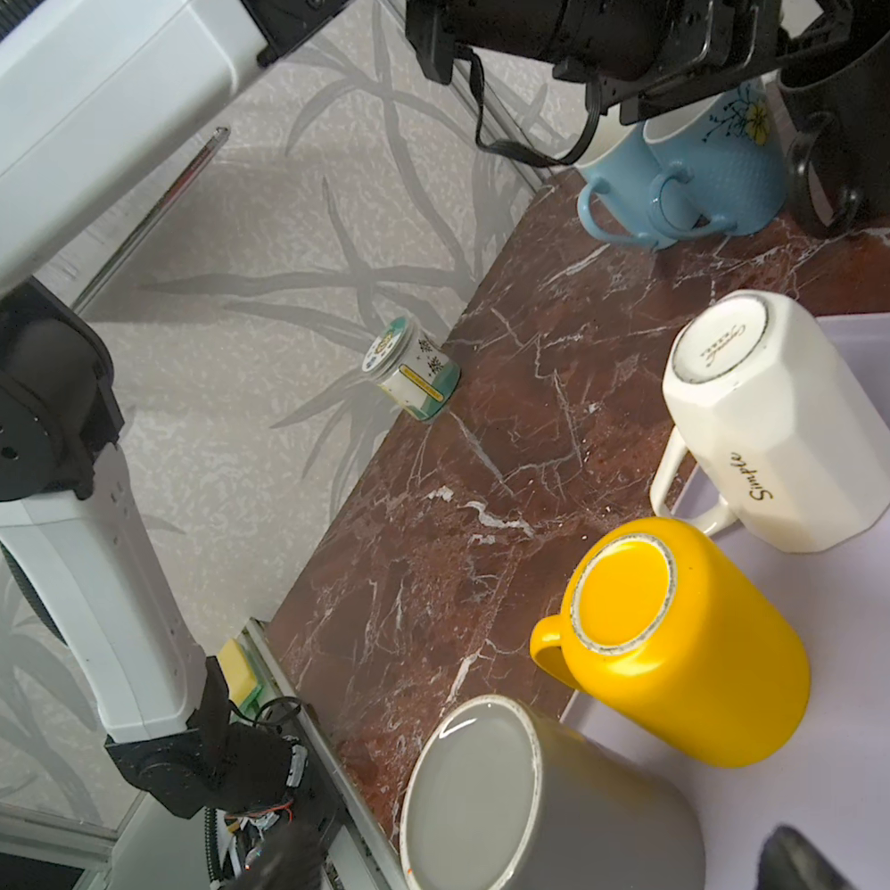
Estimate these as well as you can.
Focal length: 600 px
compared to the yellow mug at x=667, y=638, is the black mug at x=869, y=99 farther from or closer to the camera?

farther

With respect to the yellow mug at x=667, y=638, is the black mug at x=869, y=99 on the right or the left as seen in the photo?

right

Keeping the base-up grey mug at x=554, y=850 where it is, which way must the black mug at x=869, y=99 be moved to reach it, right or left?

left

Considering only the image's vertical axis, to reach the black mug at x=869, y=99, which way does the base-up grey mug at x=554, y=850 need to move?

up

The black mug at x=869, y=99 is the goal: which vertical direction on screen gets the yellow mug at x=667, y=638 there?

up

Using the black mug at x=869, y=99 as the baseline, is the base-up grey mug at x=554, y=850 closer to the camera or farther from it?

closer

